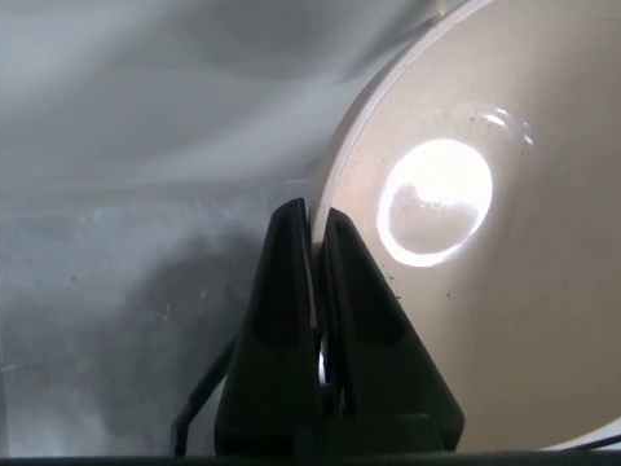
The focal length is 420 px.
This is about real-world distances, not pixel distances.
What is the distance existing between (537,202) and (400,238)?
0.185 feet

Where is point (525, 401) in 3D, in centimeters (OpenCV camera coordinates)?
(8.0, 6.3, 16.0)

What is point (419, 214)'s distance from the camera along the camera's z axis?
6.53 inches

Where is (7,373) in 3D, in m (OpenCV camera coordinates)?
(-0.474, 0.219, 0.608)

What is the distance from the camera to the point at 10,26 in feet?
0.53

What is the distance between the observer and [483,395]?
162 millimetres

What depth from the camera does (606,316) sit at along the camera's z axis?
0.534 ft

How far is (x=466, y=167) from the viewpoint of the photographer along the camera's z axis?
0.17 meters

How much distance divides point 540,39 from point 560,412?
128 mm

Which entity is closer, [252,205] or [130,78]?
[130,78]

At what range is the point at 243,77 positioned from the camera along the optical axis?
242 millimetres

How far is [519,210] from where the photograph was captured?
0.567 feet

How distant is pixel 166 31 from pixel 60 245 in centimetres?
59.4

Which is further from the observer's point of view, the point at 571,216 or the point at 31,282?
the point at 31,282

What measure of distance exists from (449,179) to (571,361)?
0.272ft

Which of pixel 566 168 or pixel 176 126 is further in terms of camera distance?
pixel 176 126

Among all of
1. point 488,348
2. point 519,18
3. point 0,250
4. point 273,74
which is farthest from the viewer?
point 0,250

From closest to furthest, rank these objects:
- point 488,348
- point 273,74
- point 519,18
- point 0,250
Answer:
point 519,18 < point 488,348 < point 273,74 < point 0,250

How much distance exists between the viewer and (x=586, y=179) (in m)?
0.16

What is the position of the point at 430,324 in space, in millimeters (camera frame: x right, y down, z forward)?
(48, 37, 171)

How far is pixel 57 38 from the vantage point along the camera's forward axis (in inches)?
6.81

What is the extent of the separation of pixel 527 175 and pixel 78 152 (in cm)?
32.3

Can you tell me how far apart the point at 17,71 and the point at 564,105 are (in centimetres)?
23.8
